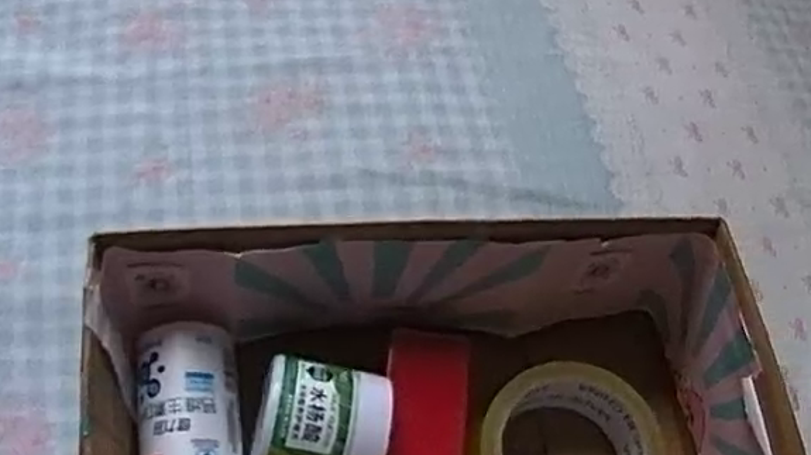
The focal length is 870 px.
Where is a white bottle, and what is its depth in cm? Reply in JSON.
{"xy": [182, 366], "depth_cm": 39.4}
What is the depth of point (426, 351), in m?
0.430
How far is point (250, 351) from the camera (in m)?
0.450
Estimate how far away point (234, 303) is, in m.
0.419
